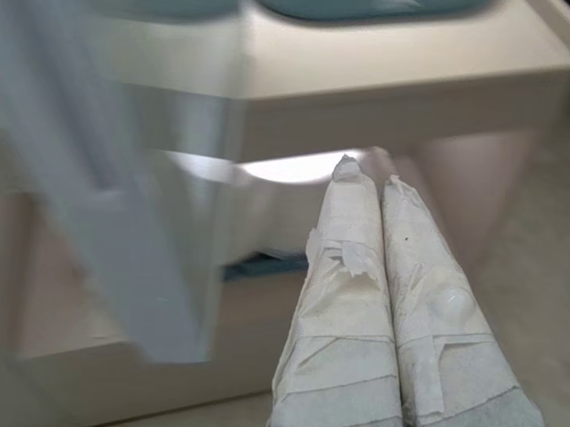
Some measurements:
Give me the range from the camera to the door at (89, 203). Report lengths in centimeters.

Estimated at 21.9 cm.

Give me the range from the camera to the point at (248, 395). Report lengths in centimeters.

Estimated at 124.1 cm.

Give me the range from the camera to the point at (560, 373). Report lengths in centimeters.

Estimated at 126.5 cm.

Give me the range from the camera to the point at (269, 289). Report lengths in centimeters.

Estimated at 96.4 cm.

